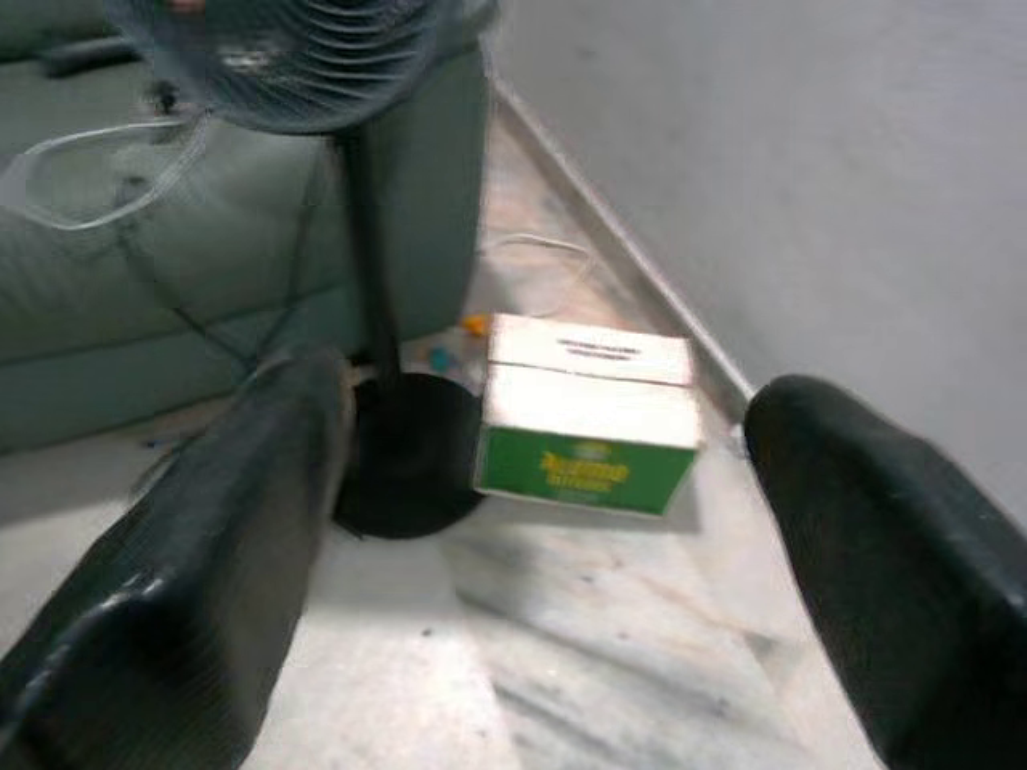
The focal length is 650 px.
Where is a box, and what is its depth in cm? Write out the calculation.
Location: (589, 421)
Opposite edges: (484, 402), (700, 432)
Apparent size = √((700 - 484)² + (432 - 402)²) = 218 px
Actual size ≈ 27.2 cm
Depth = focal length · actual size / apparent size = 650 · 27.2 / 218 = 81.1 cm
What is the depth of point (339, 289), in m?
0.869
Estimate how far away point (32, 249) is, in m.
0.650
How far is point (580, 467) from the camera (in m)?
0.841
